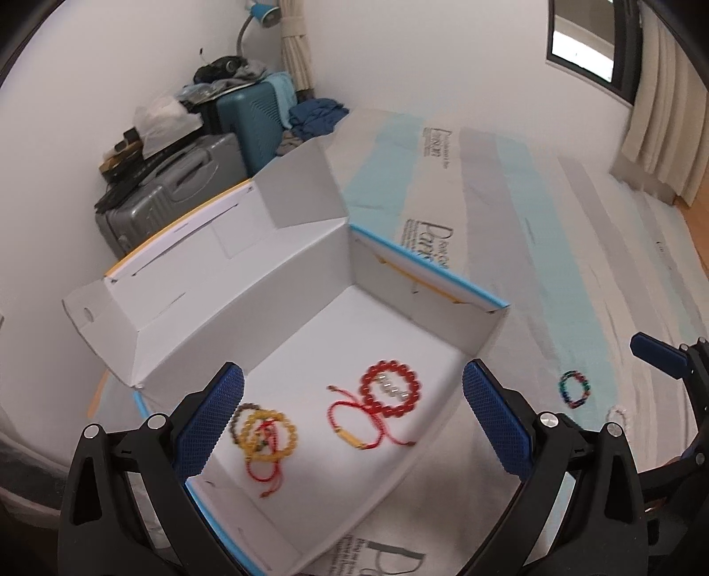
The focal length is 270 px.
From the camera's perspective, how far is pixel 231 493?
208mm

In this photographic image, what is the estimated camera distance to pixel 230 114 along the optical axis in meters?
0.660

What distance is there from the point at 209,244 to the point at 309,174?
0.232 metres

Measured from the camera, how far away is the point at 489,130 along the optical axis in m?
0.896

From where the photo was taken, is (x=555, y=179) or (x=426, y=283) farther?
(x=555, y=179)

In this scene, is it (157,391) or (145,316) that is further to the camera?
(145,316)

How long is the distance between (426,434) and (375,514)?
0.111 m

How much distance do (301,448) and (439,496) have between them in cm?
17.2

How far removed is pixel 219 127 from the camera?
2.259 ft

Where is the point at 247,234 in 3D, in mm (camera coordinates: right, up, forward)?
(-202, 111, 493)

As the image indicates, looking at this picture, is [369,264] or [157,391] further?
[369,264]

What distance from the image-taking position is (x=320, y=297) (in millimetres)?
393

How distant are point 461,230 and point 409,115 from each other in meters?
0.695

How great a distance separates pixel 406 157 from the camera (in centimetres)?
76.7

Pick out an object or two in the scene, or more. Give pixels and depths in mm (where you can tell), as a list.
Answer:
- red bead bracelet [390, 394]
- red cord bracelet [355, 421]
- open white box [248, 310]: 297 mm
- multicoloured bead bracelet [575, 390]
- yellow bead bracelet [266, 433]
- striped bedsheet [509, 212]: 594 mm

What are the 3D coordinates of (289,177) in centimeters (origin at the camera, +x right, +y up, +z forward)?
(-10.0, 18.0, 39.8)

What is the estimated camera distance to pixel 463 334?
0.329m

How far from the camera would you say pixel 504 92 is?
2.449 feet
